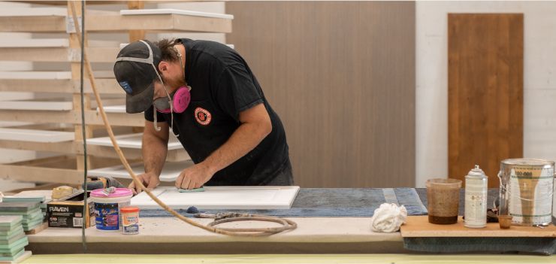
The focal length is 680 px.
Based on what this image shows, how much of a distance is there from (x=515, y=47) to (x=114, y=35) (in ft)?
10.0

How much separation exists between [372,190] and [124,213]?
1.06m

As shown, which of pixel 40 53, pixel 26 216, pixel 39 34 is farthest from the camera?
pixel 39 34

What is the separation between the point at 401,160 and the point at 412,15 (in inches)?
41.0

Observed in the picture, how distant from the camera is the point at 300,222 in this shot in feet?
7.00

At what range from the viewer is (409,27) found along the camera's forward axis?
4844mm

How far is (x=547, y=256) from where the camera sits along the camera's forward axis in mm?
1918

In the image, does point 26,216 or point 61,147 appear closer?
point 26,216

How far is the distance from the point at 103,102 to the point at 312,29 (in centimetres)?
154

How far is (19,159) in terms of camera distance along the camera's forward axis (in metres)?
5.43

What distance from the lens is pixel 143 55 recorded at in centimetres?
248

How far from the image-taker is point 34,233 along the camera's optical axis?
205cm

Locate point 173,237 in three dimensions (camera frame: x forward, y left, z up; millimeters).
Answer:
(1991, 303, -307)

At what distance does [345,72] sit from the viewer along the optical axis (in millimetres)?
4898

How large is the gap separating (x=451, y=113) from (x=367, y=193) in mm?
2454

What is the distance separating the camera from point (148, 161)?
119 inches

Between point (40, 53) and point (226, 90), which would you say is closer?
point (226, 90)

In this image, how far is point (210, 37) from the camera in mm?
4965

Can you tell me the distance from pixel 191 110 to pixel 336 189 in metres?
0.68

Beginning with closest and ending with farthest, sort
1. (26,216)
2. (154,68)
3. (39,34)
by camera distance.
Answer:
(26,216) < (154,68) < (39,34)

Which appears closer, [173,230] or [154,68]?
[173,230]

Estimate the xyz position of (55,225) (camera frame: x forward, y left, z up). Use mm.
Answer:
(2123, 692, -289)

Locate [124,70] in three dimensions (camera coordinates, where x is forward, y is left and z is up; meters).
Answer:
(2.45, 0.55, 0.22)
